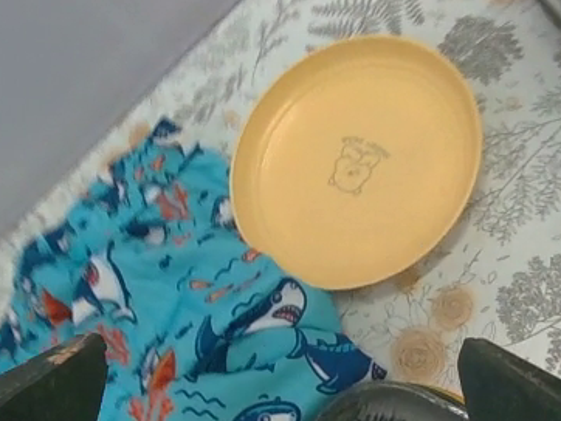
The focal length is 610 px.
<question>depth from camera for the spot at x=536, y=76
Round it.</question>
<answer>Estimated at 44 cm.</answer>
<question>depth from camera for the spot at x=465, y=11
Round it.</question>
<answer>Estimated at 48 cm.</answer>
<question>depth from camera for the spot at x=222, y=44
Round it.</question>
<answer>Estimated at 59 cm.</answer>
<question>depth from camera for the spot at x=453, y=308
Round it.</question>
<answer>Estimated at 41 cm.</answer>
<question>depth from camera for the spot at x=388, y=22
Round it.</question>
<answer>Estimated at 51 cm.</answer>
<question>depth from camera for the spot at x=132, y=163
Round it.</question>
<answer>Estimated at 55 cm.</answer>
